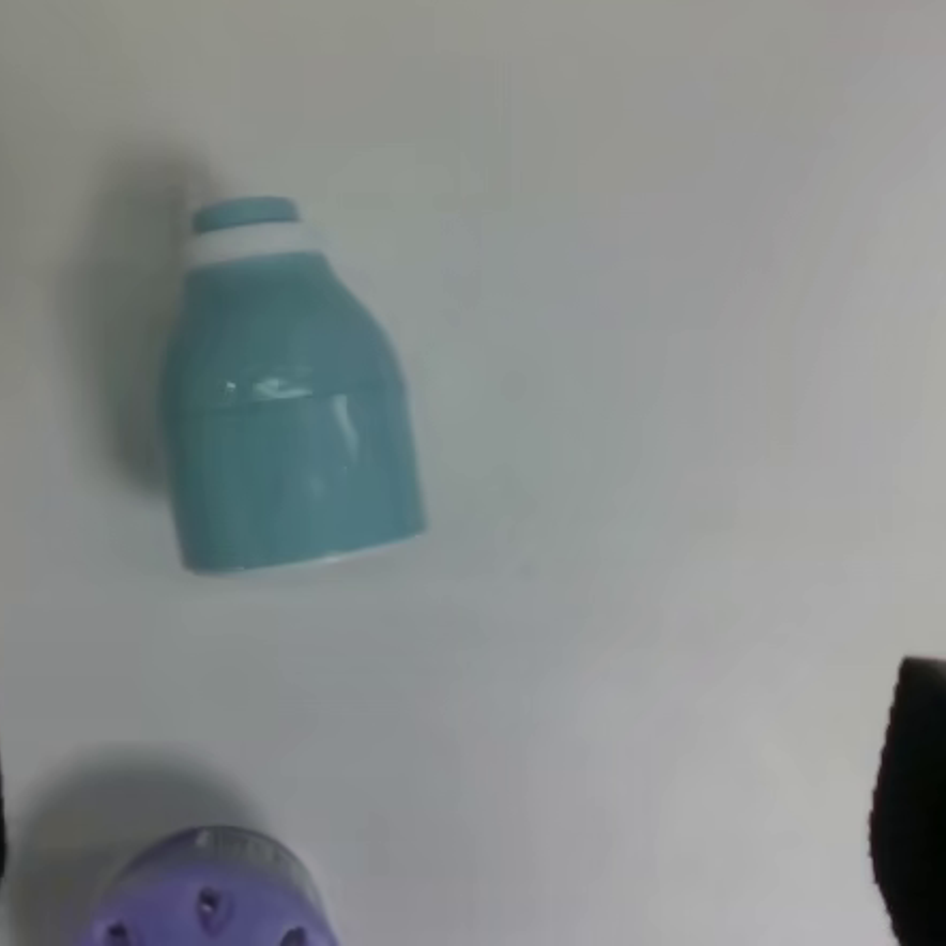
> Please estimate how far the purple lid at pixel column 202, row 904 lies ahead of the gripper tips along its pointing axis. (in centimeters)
15.1
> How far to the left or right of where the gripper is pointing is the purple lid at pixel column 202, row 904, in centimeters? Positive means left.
+5.5
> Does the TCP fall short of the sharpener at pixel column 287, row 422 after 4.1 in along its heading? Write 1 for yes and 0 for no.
1
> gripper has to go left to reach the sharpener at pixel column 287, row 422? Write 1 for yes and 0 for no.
1
